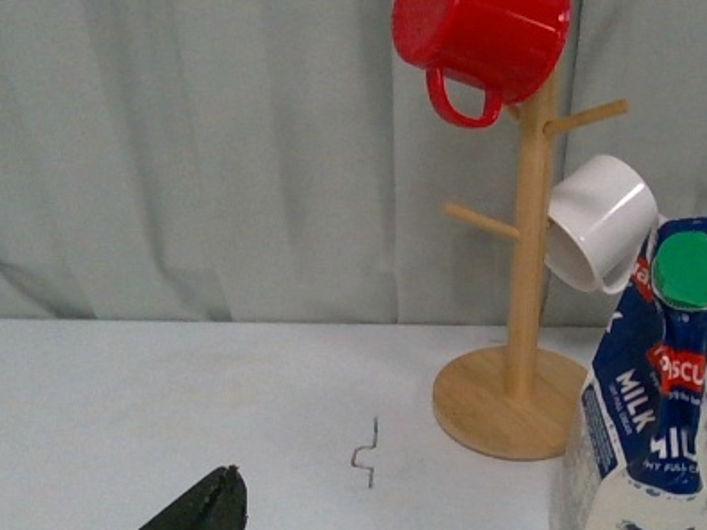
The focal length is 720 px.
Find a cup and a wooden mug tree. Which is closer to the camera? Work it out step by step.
Cup: pixel (480, 17), depth ≈ 34.3 cm
Wooden mug tree: pixel (503, 398), depth ≈ 51.8 cm
Depths: 34.3 < 51.8
Answer: cup
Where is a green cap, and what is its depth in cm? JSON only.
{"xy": [691, 260], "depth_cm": 29.0}
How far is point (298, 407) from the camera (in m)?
0.526
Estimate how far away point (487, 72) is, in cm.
36.6
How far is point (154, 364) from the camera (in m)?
0.569
